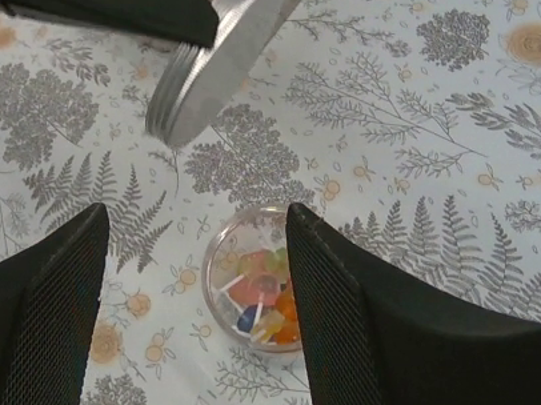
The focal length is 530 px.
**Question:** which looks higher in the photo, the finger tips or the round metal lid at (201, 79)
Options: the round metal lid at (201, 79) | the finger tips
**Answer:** the round metal lid at (201, 79)

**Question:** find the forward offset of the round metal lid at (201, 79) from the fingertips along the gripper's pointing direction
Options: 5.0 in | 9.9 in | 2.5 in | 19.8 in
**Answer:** 2.5 in

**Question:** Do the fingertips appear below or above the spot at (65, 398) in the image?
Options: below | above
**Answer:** above

